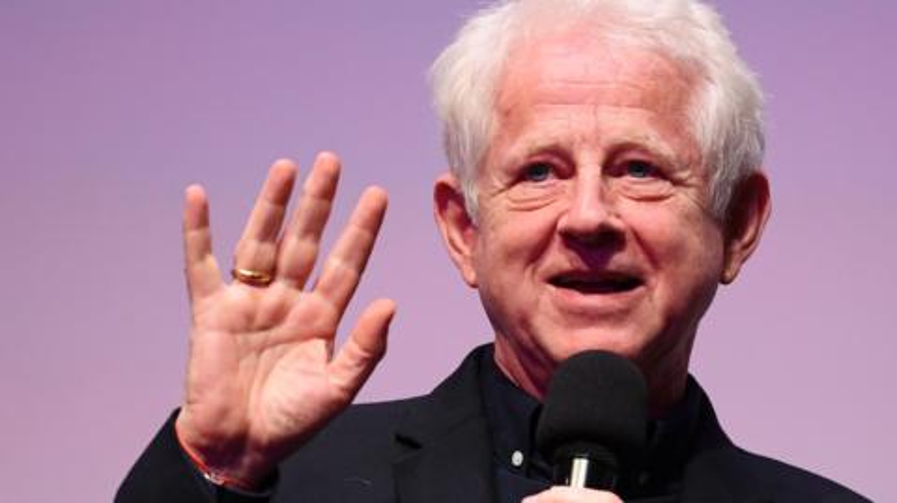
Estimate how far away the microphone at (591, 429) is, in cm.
505.9
